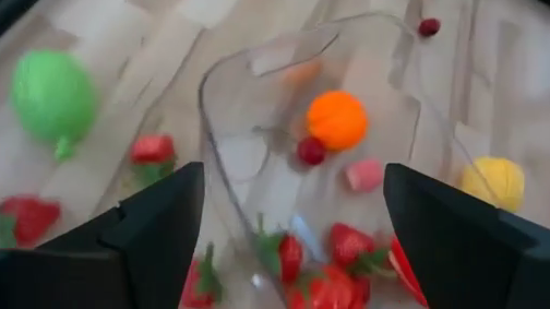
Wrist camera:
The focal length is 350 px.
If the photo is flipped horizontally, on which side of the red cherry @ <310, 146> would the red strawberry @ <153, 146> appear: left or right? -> right
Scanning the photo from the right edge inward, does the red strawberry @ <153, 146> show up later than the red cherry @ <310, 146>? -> yes
